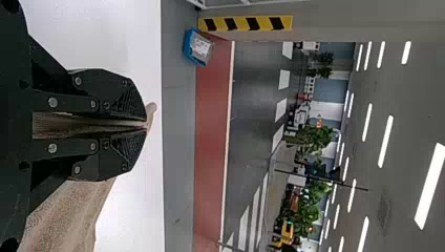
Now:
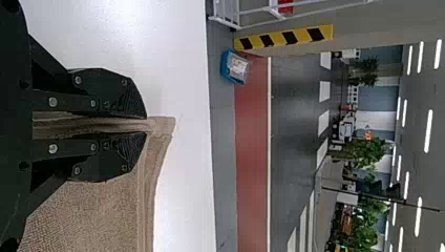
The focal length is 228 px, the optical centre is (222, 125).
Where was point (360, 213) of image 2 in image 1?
[306, 193]
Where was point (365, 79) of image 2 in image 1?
[321, 71]
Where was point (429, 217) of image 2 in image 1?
[360, 196]
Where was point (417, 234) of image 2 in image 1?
[349, 210]
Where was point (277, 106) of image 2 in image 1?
[238, 90]
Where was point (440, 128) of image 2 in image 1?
[375, 120]
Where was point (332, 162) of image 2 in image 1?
[286, 146]
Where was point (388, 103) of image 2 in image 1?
[339, 95]
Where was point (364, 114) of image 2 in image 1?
[318, 105]
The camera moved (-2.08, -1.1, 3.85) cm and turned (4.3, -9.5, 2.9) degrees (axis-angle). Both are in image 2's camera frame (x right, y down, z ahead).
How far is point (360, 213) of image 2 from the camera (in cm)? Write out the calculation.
Match in image 1: (306, 193)
Lens distortion: small
Corrected for the turn = (306, 193) rotated by (-4.3, 9.5, -2.9) degrees = (360, 213)
Disparity in x = 360 − 360 = 0 px, too small to triangulate
Depth ≈ 1129.8 cm
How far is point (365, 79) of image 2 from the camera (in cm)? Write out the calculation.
Match in image 1: (321, 71)
Lens distortion: small
Corrected for the turn = (321, 71) rotated by (-4.3, 9.5, -2.9) degrees = (365, 78)
Disparity in y = 78 − 79 = -1 px, too small to triangulate
Depth ≈ 1272.4 cm
